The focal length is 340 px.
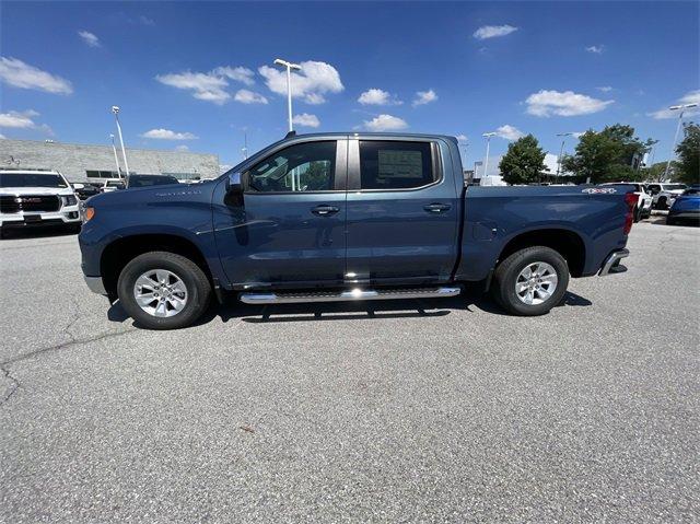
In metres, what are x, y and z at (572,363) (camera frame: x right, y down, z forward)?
(1.96, 0.90, 3.02)

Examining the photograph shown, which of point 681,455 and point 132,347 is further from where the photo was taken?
point 132,347

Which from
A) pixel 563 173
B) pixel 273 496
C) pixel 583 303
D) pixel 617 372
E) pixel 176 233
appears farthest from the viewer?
pixel 563 173

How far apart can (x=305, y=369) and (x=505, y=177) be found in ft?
172

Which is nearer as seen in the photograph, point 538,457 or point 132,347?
point 538,457

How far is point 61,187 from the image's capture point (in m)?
10.3

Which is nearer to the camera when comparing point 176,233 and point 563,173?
point 176,233

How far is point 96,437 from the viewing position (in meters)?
2.19

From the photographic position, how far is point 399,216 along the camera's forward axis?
3.57 metres

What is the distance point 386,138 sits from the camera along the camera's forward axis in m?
3.69

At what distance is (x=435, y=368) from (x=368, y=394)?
0.70 m

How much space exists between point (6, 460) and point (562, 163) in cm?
5171

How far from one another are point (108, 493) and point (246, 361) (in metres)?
1.36

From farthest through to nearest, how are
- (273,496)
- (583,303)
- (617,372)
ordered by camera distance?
(583,303)
(617,372)
(273,496)

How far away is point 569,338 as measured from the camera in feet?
11.4

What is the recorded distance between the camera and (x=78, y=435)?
2193 mm

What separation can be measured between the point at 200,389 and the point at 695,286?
718 centimetres

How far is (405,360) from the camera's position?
121 inches

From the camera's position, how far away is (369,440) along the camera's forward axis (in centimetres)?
215

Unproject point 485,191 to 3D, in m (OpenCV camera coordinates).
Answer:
(1.46, -0.76, 3.69)

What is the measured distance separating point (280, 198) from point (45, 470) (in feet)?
8.51

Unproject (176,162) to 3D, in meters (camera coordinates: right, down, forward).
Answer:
(-29.91, -17.17, 58.94)

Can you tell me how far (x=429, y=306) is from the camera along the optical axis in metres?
4.29
